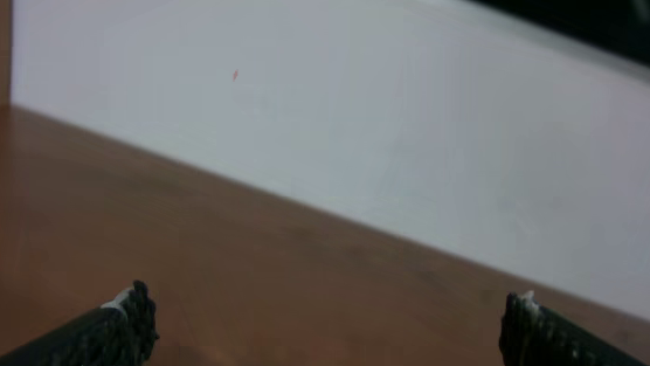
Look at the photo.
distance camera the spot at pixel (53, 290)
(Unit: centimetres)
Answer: Its depth is about 33.1 cm.
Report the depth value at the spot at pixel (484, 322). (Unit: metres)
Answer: Close to 0.499 m.
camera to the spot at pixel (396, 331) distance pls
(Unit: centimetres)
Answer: It's roughly 42.5 cm from the lens.
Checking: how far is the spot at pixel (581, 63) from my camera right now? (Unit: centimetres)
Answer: Roughly 53.9 cm from the viewpoint.
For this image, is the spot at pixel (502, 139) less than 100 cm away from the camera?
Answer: yes
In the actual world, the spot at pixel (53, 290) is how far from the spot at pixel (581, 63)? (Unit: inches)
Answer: Estimated: 27.4 in.
